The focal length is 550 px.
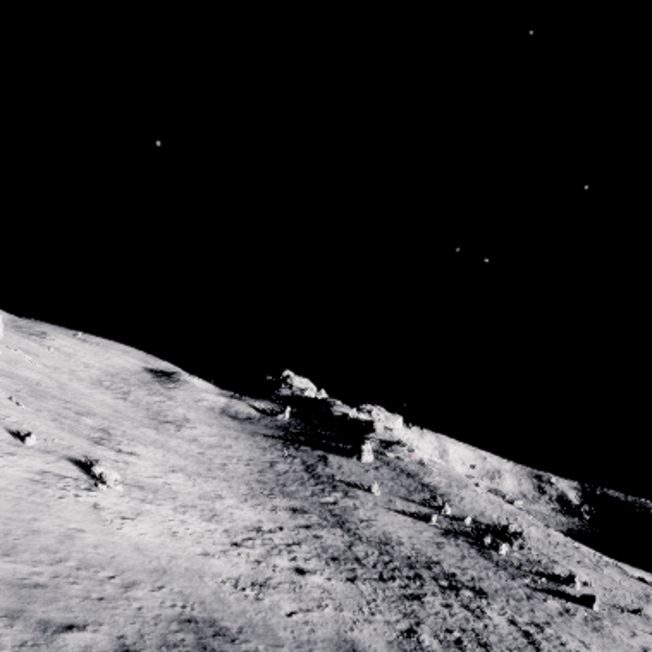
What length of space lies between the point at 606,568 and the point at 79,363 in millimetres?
70909

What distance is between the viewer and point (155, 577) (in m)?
15.3

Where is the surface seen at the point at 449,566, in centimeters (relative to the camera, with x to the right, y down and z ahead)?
(846, 1690, 3725)

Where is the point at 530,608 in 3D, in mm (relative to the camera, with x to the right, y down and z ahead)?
(12010, 16894, 31930)

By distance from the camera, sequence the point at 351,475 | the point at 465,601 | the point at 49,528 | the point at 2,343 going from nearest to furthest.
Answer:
the point at 49,528 < the point at 465,601 < the point at 2,343 < the point at 351,475

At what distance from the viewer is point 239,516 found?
30.2 meters

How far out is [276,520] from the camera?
3363 cm

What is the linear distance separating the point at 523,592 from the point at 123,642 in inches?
1314

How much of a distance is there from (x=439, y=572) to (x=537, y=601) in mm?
6793

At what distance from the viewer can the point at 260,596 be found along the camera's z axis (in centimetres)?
1779

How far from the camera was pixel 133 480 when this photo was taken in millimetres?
26460

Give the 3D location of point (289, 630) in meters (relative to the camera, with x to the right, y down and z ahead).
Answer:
(-1.09, 9.10, 15.52)

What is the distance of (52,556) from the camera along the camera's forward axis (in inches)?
526

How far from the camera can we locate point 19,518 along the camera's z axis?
14836 millimetres

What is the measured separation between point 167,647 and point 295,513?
28.7 metres

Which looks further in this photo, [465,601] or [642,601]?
[642,601]

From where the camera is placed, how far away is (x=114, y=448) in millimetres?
33906

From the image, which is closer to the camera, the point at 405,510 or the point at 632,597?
the point at 632,597

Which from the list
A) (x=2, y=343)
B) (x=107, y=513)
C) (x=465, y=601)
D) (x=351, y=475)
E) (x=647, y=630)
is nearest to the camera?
(x=107, y=513)

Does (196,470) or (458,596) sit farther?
(196,470)

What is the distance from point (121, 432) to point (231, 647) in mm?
33491

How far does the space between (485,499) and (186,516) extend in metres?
60.9

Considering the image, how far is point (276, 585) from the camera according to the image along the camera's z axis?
1973cm
